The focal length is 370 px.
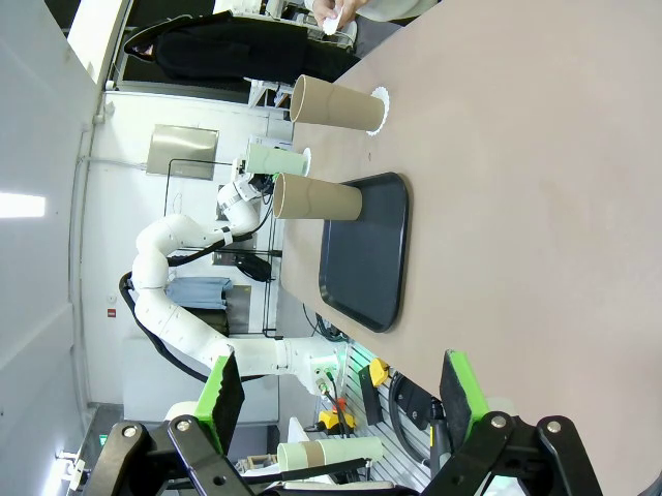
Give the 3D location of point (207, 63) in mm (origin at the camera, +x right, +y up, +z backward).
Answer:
(-817, 1281, -2116)

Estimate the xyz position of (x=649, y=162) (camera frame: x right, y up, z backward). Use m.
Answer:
(0.259, 0.080, -0.221)

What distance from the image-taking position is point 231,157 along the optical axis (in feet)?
13.951

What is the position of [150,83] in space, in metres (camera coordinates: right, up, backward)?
(-2.228, 2.166, -3.852)

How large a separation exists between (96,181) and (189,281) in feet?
5.438

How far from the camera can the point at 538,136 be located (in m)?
0.335

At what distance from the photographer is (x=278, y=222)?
178.24 inches

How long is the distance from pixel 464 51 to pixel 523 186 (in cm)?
22.6

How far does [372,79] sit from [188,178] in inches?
152.79

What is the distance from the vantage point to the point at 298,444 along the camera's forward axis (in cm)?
80.2

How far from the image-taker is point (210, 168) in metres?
4.173

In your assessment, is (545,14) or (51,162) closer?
(545,14)

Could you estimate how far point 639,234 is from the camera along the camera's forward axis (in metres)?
0.233

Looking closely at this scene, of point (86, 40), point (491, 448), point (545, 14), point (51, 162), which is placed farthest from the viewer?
point (86, 40)

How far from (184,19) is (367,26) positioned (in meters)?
1.493

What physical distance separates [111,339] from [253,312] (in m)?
1.819

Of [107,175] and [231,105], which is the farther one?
[231,105]

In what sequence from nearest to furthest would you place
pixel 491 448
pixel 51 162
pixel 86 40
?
pixel 491 448, pixel 51 162, pixel 86 40

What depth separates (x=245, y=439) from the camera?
14.778 ft

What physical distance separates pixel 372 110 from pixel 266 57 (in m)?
1.885

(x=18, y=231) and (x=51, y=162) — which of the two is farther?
(x=51, y=162)

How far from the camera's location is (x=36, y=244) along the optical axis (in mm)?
2512

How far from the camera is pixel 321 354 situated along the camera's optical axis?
3.549ft
